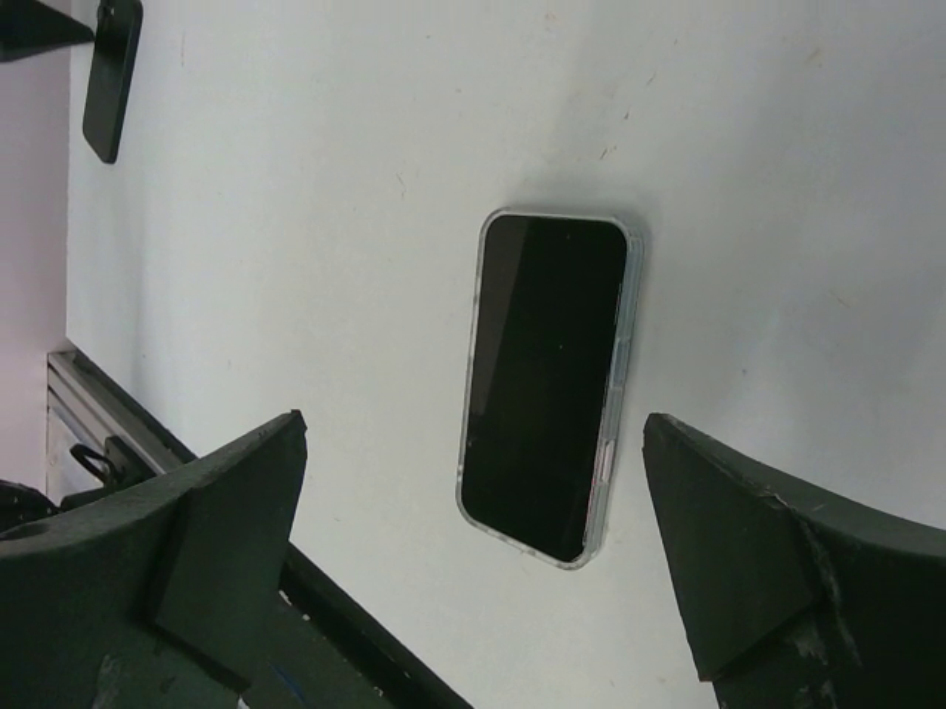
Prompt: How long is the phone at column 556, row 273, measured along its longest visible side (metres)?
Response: 0.148 meters

